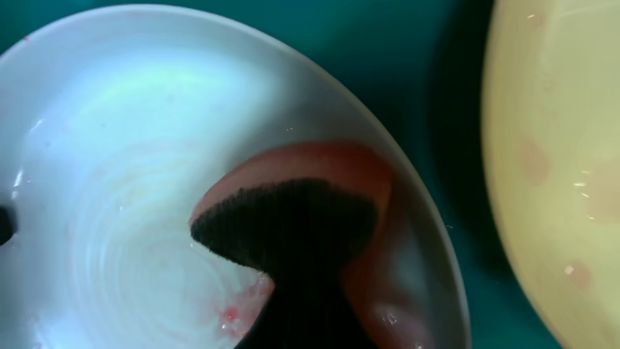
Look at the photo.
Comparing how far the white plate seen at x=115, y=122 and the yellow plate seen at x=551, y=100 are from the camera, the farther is the white plate.
